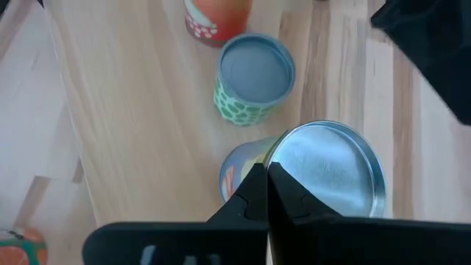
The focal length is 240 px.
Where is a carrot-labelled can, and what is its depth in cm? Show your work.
Location: (216, 18)
Edges: (185, 23), (246, 23)
Size in pixels = 246 - 185 = 61 px
True size ≈ 5.5 cm
Distance from the camera = focal length · true size / size in pixels = 240 · 5.5 / 61 = 21.6 cm
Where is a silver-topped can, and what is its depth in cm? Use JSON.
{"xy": [322, 153], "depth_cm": 12.6}
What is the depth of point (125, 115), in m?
0.201
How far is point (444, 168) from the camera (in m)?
0.293
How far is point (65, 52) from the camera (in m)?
0.208
